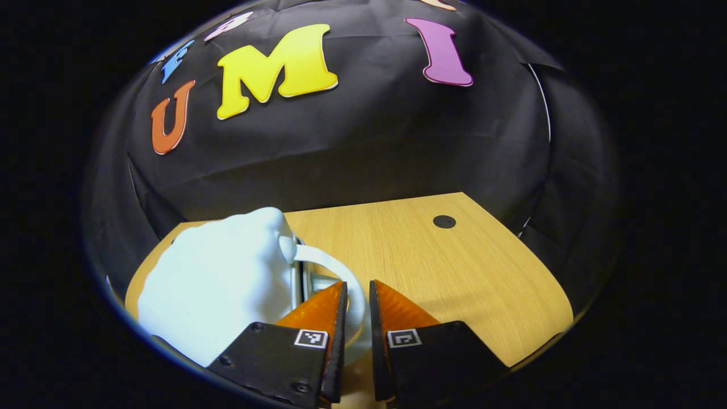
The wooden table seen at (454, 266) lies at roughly 247 mm from the camera.
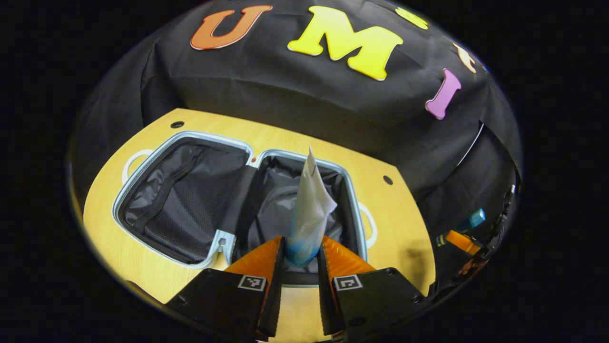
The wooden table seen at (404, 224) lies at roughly 385 mm from the camera.
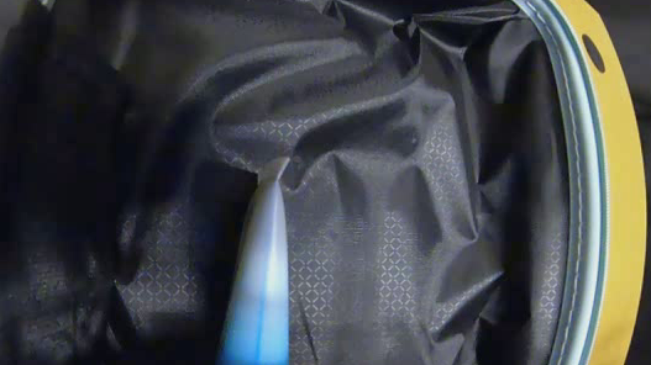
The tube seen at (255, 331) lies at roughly 106 mm from the camera.
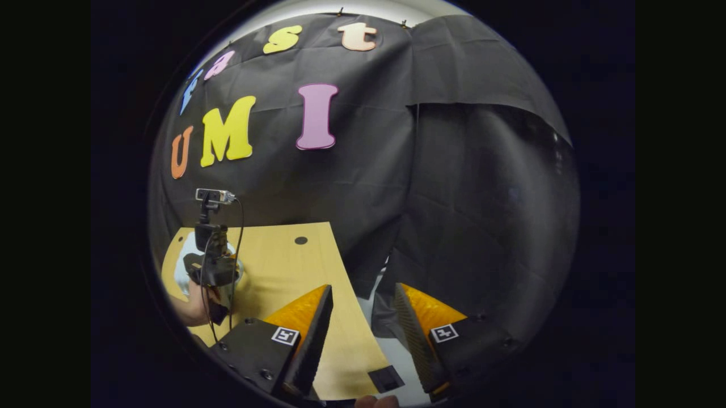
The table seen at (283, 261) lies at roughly 634 mm from the camera.
